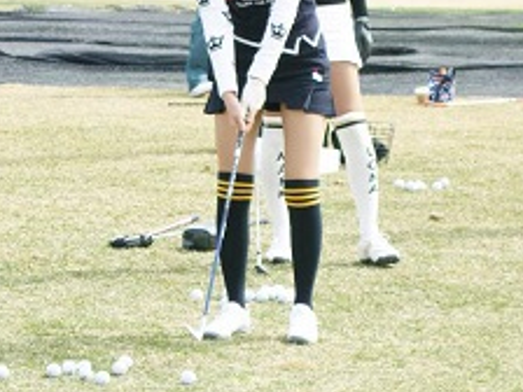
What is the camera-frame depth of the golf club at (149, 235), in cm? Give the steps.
Edge pixels: (109, 247), (198, 221)
Real size across the line of sight ~ 41.7 cm
Apparent size = sqrt((198 - 109)**2 + (247 - 221)**2) = 93 px
Focal length ~ 1990 px
Depth = focal length * real size / apparent size = 1990 * 41.7 / 93 = 892.3 cm
